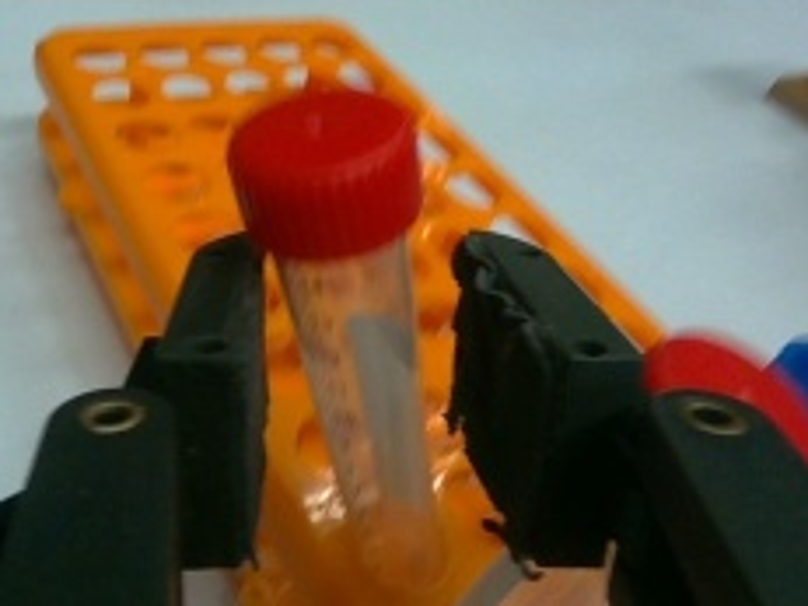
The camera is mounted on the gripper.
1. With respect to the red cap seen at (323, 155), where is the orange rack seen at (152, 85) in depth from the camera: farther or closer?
Farther
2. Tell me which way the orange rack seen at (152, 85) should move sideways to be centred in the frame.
Right
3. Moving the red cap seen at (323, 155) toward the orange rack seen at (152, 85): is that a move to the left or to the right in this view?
Left
